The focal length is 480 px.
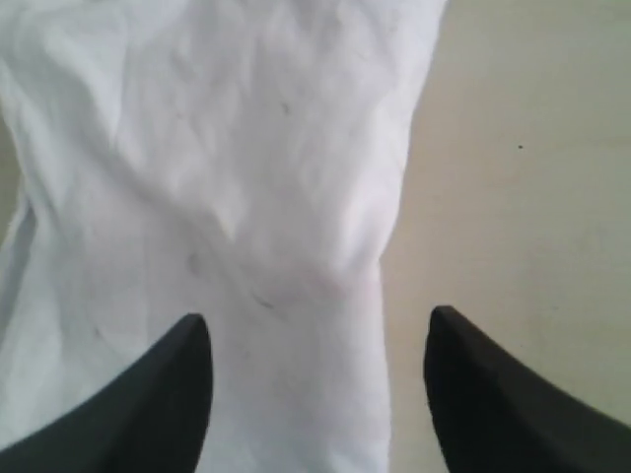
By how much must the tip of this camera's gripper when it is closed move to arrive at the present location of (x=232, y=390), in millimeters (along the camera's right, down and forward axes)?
(-34, 41, 84)

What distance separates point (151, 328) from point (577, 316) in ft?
0.585

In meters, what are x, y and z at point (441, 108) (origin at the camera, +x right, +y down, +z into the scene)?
(0.052, -0.044, 0.200)

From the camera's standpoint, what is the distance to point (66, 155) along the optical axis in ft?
0.749

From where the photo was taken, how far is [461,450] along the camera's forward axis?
3.24 inches

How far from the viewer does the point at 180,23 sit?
0.676 ft

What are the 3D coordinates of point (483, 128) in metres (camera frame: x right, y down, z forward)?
(0.068, -0.035, 0.195)

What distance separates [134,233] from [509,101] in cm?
16.7

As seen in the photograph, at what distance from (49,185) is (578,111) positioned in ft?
0.764

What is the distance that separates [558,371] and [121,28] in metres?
0.230

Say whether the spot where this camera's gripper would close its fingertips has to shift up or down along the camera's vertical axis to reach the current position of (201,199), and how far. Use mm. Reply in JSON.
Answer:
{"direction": "up", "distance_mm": 38}

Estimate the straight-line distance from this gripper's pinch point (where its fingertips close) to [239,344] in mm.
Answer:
87

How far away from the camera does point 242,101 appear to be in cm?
19.1

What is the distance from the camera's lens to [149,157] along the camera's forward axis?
206mm

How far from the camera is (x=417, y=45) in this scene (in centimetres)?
17.7

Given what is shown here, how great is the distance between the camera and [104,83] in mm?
212

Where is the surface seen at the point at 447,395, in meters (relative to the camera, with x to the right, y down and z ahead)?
(0.025, 0.033, 0.090)

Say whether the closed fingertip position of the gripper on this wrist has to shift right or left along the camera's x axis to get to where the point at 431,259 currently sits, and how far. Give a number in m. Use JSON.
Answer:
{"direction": "right", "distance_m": 0.050}

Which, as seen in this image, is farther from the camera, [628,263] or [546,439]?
[628,263]

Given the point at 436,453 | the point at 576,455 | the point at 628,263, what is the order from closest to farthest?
1. the point at 576,455
2. the point at 436,453
3. the point at 628,263

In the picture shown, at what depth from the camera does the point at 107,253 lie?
223 millimetres

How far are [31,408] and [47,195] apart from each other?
117mm

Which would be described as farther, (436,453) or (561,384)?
(561,384)

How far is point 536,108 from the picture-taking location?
187mm

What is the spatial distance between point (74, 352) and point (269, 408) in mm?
115

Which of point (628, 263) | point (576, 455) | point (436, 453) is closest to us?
point (576, 455)

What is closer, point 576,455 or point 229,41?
point 576,455
